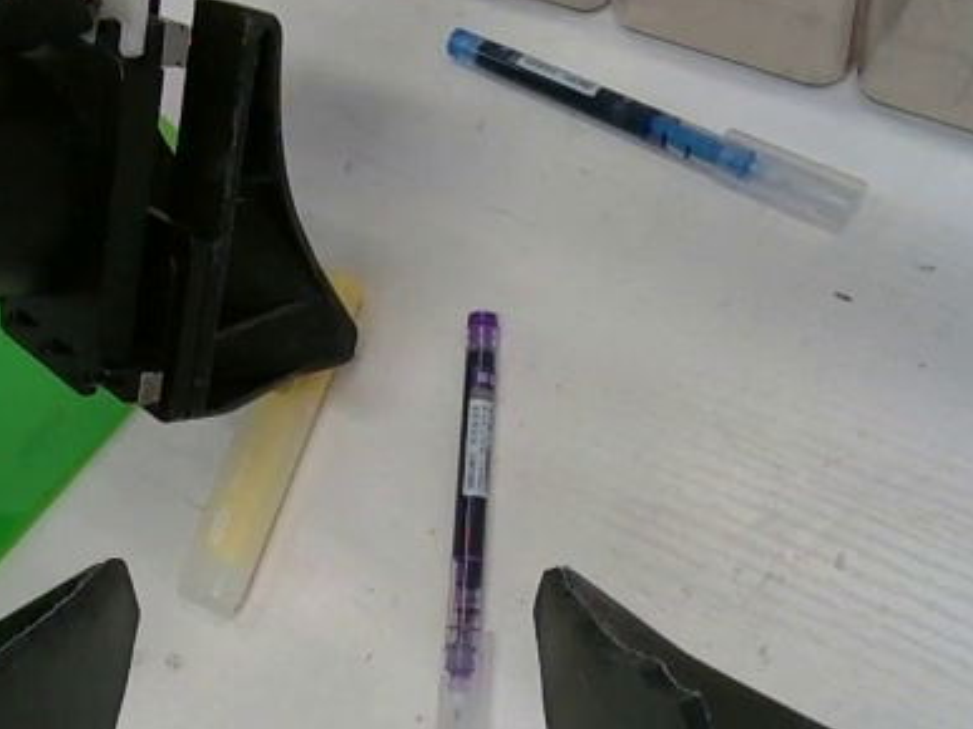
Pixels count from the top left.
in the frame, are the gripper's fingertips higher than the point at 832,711 yes
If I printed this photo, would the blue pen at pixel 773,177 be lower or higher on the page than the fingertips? higher
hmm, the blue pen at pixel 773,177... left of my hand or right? right
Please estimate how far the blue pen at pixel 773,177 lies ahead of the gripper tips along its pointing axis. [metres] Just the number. 0.167
